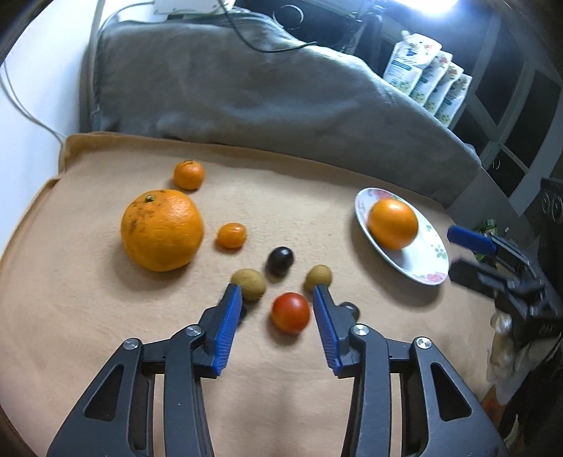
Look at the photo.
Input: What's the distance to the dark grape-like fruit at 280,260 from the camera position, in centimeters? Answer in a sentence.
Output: Looking through the camera, the dark grape-like fruit at 280,260 is about 19 cm away.
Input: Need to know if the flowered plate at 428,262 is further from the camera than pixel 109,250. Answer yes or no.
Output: yes
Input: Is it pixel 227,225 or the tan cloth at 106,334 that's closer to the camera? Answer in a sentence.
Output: Weighing pixel 227,225 against the tan cloth at 106,334 for camera distance, the nearer is the tan cloth at 106,334.
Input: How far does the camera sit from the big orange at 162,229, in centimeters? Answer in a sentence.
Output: In this image, the depth of the big orange at 162,229 is roughly 14 cm.
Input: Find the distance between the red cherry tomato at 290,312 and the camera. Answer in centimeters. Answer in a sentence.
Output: Seen from the camera, the red cherry tomato at 290,312 lies at a depth of 15 cm.
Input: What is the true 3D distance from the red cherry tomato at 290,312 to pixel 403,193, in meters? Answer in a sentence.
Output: The direct distance between the red cherry tomato at 290,312 and pixel 403,193 works out to 0.38 m.
